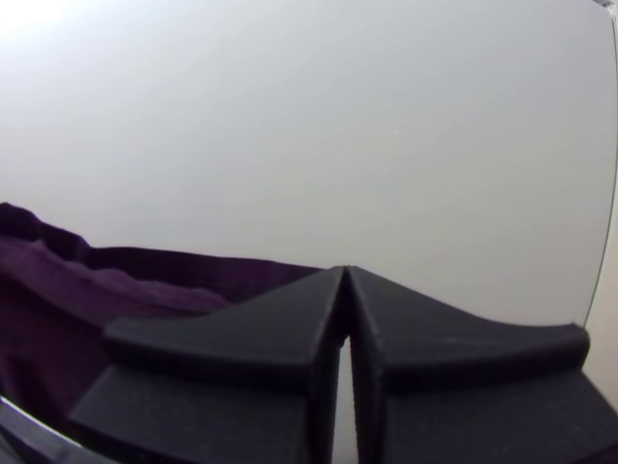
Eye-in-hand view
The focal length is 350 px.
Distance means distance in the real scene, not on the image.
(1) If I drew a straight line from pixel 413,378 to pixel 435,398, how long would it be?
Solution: 0.5 centimetres
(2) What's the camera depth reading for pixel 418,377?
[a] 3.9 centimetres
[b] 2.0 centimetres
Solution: a
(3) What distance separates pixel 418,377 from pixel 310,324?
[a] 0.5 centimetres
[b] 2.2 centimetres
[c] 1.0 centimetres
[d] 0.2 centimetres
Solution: b
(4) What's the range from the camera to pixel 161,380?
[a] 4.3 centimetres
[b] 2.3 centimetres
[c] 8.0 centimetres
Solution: a
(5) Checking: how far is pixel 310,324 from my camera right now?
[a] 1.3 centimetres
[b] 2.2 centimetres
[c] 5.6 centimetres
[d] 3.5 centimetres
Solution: c
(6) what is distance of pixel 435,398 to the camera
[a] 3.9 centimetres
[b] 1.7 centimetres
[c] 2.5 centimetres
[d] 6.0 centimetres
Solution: a
